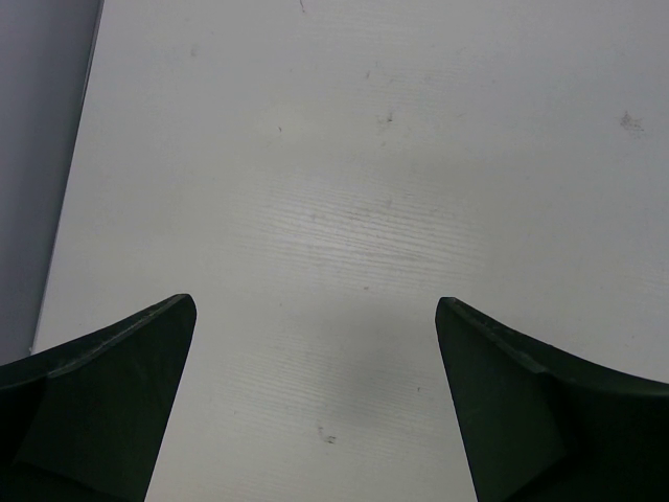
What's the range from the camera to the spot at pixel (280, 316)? 13.8 in
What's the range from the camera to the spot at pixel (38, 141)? 15.1 in
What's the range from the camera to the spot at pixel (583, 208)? 12.8 in
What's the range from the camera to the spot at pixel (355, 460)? 13.2 in
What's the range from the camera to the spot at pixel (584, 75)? 13.0 in
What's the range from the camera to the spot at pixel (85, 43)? 15.8 in
